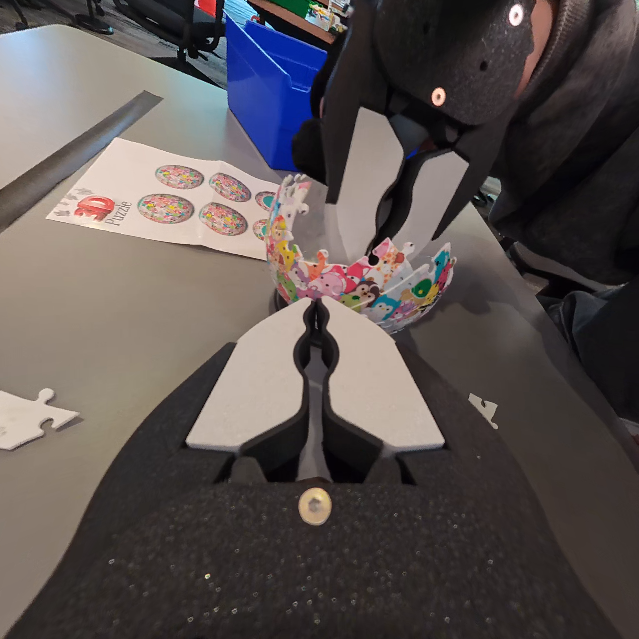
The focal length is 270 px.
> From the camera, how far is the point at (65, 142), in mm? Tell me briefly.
Looks like 253 millimeters.
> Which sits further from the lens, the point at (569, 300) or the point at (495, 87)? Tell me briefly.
the point at (569, 300)
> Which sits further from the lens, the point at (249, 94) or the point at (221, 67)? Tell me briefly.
The point at (221, 67) is further.
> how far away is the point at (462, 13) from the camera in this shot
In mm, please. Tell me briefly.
I'd say 107 millimeters.
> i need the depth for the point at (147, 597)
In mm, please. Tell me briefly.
I'd estimate 39 millimeters.
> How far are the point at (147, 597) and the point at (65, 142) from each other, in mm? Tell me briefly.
Around 368 millimeters, point to point.
